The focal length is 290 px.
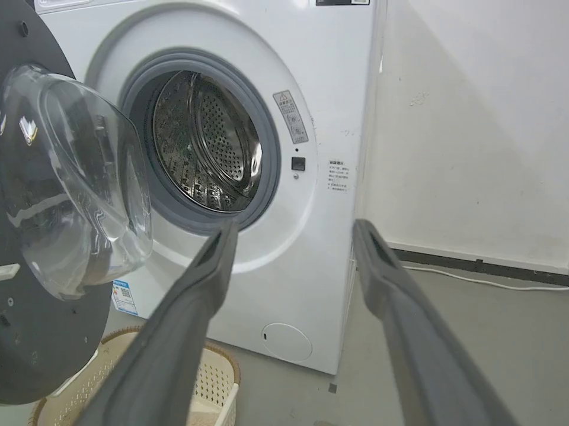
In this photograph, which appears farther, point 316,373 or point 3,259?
point 316,373

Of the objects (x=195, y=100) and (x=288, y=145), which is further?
(x=195, y=100)

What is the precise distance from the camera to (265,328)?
2.033ft

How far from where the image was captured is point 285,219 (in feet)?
1.69

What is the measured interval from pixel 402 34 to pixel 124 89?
70.7 cm

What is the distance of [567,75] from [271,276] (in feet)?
2.89

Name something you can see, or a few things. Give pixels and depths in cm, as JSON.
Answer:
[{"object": "machine", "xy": [295, 228], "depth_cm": 51.0}]

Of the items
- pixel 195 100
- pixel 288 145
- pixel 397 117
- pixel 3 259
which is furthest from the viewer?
pixel 397 117

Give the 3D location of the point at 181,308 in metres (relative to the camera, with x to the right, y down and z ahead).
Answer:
(-0.026, 0.024, 0.074)

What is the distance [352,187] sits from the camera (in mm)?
433

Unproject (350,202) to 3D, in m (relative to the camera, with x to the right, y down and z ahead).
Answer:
(0.101, -0.017, 0.443)

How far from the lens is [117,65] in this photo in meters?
0.51

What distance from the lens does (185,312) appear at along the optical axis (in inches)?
2.88

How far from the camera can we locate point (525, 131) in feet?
2.50

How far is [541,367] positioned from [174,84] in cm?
103.3

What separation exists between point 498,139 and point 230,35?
2.546 feet

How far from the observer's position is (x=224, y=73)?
446 mm

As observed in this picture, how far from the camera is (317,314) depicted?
1.828ft
